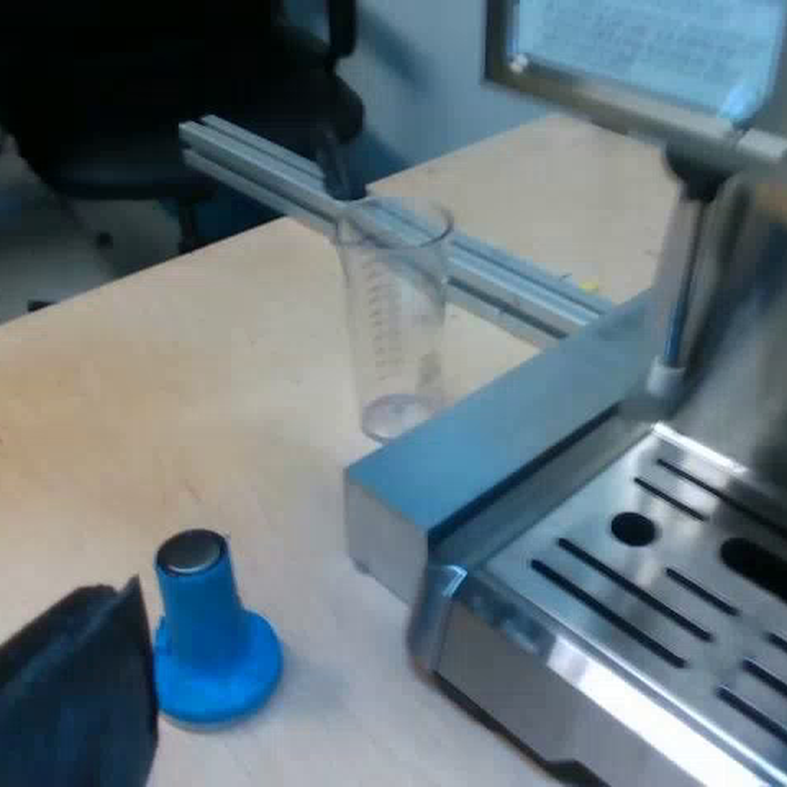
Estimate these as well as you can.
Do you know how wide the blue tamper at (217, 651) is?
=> About 4.2 cm across.
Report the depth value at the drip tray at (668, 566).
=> I'd estimate 36.1 cm.
